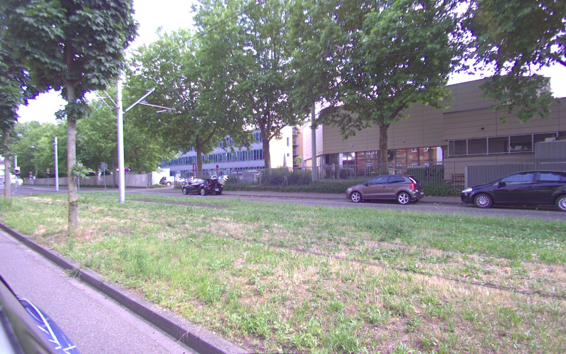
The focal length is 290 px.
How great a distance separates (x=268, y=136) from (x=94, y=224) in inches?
773

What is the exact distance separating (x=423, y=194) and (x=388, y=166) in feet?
15.7

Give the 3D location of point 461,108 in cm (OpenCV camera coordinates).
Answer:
(1413, -510, 2278)

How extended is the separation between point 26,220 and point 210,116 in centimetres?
1950

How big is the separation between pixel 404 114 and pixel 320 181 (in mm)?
9784

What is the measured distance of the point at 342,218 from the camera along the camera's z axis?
928cm

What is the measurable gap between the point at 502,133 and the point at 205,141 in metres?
27.7

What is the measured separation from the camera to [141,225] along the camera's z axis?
28.5 ft

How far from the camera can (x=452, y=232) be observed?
6.57 metres

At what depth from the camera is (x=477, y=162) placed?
18449 mm

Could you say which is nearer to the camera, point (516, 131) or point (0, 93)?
point (0, 93)

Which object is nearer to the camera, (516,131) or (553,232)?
(553,232)

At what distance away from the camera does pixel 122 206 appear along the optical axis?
14.8 metres

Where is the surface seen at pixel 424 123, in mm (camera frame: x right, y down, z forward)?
(12133, -4268, 24547)

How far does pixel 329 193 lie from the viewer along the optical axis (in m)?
21.6

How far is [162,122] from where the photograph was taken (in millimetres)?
32172

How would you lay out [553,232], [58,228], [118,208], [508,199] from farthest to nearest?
[118,208] > [508,199] > [58,228] > [553,232]

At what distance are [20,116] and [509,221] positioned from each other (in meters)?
20.6

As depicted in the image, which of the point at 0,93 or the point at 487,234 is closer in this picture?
the point at 487,234

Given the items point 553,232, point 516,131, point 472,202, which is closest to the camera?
point 553,232

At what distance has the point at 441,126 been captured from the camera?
77.7 ft

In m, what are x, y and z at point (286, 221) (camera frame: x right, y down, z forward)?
(0.24, 1.32, 8.85)

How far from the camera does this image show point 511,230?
22.1 feet
